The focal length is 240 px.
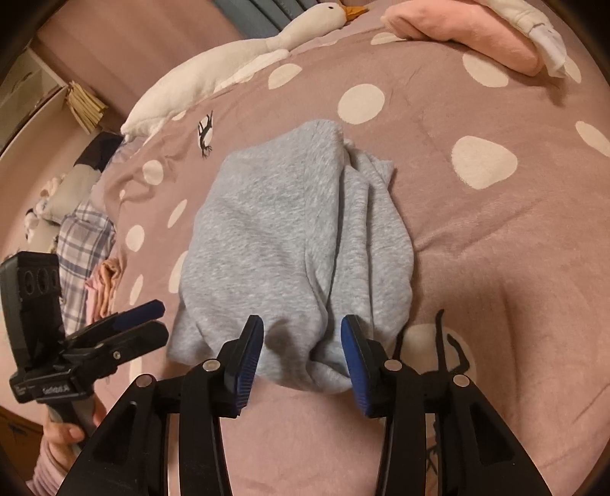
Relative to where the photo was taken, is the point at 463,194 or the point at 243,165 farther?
the point at 243,165

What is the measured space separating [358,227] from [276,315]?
2.92 inches

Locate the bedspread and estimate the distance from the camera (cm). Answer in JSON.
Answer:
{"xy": [495, 229], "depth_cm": 12.7}

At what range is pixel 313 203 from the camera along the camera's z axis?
15.7cm

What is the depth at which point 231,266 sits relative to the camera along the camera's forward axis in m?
0.170

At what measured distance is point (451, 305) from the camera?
0.415ft

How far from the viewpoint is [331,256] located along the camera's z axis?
0.147 m

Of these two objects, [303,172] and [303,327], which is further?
[303,172]

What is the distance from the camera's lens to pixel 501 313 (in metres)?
0.105

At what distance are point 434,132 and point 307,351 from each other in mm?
233

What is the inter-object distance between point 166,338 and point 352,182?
163 millimetres

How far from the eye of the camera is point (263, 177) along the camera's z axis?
182 millimetres

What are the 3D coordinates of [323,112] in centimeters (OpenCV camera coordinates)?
(2.7, -21.1, 28.3)

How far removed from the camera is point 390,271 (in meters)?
0.134

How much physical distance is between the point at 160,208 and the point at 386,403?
1.961 feet

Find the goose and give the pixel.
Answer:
(236, 57)

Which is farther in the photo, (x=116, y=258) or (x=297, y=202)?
(x=116, y=258)

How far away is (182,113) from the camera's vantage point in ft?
1.453

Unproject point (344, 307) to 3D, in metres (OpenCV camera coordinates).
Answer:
(0.024, 0.025, 0.137)
